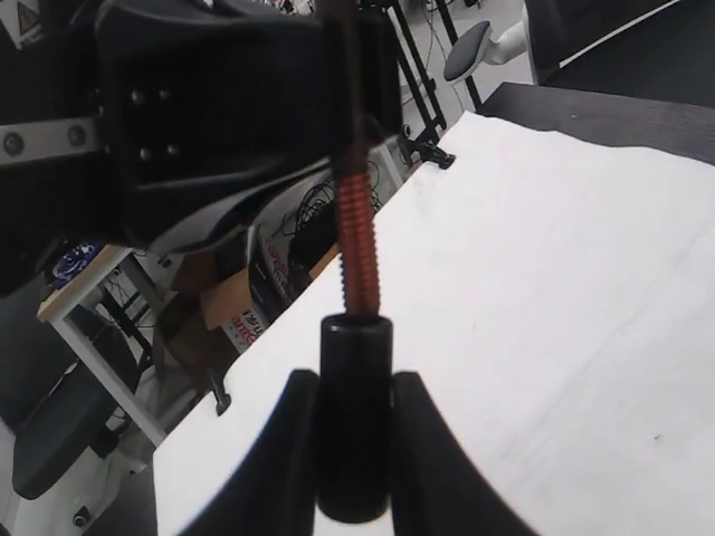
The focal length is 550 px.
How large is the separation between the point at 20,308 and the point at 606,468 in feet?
5.34

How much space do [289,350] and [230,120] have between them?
51.7 centimetres

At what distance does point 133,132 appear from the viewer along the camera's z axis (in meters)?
0.13

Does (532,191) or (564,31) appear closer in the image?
(532,191)

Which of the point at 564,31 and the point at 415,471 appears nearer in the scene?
the point at 415,471

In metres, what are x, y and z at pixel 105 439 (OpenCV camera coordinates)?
(-0.760, 0.562, 1.572)

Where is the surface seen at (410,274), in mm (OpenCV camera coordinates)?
(40, 35, 585)

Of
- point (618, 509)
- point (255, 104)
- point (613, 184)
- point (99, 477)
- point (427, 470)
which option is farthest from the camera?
point (99, 477)

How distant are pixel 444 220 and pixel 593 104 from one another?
0.21 meters

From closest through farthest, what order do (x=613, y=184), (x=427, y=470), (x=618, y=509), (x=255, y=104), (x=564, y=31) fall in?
(x=427, y=470), (x=255, y=104), (x=618, y=509), (x=613, y=184), (x=564, y=31)

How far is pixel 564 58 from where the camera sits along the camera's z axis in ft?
3.65

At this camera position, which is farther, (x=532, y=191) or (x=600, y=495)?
(x=532, y=191)

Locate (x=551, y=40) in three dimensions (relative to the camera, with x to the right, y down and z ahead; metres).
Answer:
(0.353, -0.399, 1.101)

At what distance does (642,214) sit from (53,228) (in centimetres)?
43.9

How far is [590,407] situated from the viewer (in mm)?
363

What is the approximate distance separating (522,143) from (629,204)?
7.65 inches

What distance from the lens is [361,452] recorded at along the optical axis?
10.6cm

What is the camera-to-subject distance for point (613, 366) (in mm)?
375

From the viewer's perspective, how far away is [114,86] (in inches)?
4.98

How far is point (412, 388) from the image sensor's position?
0.11 m

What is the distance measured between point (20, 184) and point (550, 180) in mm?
503

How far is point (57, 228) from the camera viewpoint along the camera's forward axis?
0.15 m

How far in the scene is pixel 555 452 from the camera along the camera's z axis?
0.35 metres
